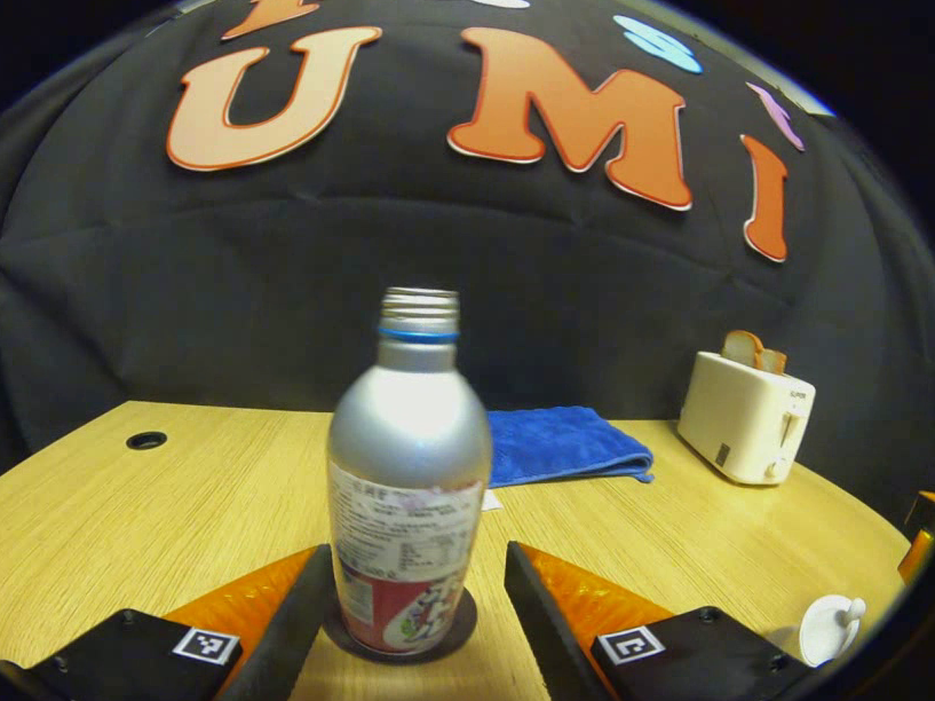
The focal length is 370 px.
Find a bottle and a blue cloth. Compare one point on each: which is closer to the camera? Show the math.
Bottle: pixel (407, 428), depth ≈ 10.1 cm
Blue cloth: pixel (555, 442), depth ≈ 37.7 cm
Compare the depths: 10.1 < 37.7
Closer: bottle
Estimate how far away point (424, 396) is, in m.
0.105
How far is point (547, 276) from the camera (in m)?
0.407
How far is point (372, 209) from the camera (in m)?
0.357
